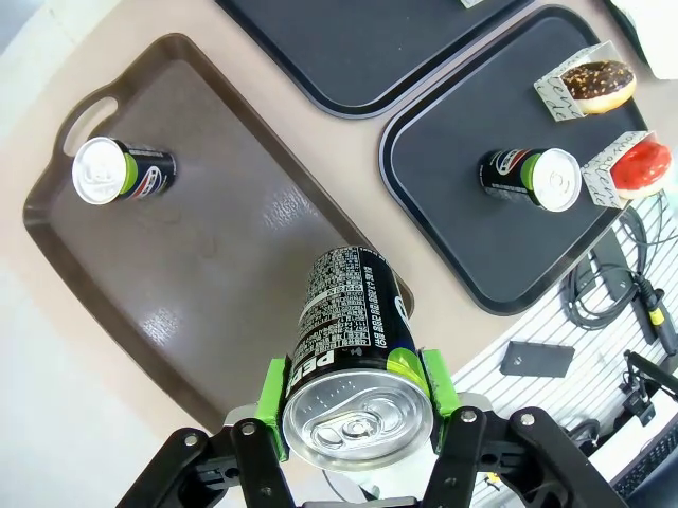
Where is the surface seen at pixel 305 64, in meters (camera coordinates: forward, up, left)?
(0.348, 0.194, 0.033)

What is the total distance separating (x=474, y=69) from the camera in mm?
358

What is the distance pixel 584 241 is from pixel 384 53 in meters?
0.324

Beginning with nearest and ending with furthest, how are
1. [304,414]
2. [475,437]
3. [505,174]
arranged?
1. [475,437]
2. [304,414]
3. [505,174]

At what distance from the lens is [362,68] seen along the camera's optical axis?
35.2cm

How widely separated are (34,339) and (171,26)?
434 mm

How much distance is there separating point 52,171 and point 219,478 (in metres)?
0.407

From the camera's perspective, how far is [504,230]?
401 millimetres

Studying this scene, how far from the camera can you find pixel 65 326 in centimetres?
39.7

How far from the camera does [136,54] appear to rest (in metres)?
0.333

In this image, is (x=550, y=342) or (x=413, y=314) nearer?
(x=413, y=314)

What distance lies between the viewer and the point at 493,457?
3.82 inches

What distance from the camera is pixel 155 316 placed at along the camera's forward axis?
1.311 ft

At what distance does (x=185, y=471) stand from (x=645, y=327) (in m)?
0.876

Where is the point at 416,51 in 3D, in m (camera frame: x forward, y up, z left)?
(0.350, 0.214, -0.080)

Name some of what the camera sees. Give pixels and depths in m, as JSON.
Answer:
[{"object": "brown tray", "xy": [266, 229], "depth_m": 0.384}]

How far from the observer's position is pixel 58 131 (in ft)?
1.026

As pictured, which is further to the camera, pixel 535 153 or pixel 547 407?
pixel 547 407
